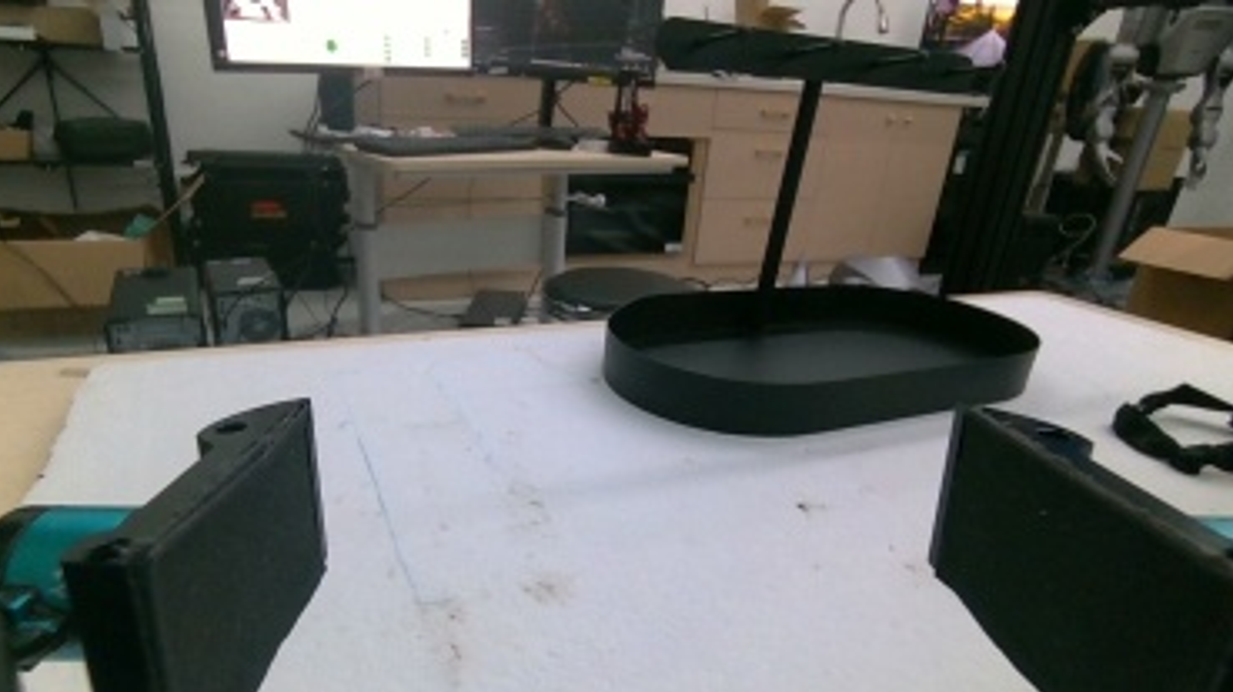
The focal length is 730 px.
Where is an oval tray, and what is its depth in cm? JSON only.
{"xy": [863, 356], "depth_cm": 49.7}
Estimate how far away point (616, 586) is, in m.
0.259
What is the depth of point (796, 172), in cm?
47.6
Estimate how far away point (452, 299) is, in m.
2.679
